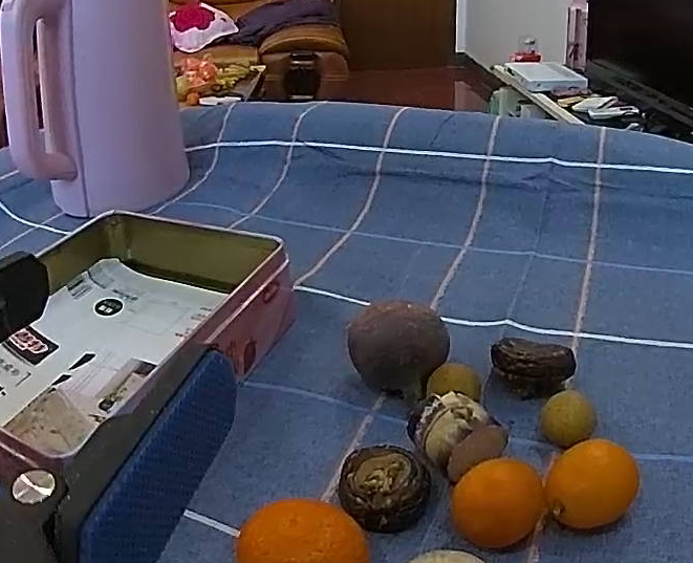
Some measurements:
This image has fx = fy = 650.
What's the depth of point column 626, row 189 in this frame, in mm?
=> Looks like 443 millimeters.
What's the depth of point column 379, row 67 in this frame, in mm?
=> Looks like 4347 millimeters.
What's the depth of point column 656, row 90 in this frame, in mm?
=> Looks like 1685 millimeters.
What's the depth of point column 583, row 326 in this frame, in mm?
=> Looks like 356 millimeters.
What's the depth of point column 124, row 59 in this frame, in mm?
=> Looks like 490 millimeters.
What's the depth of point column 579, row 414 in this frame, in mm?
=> Looks like 269 millimeters.
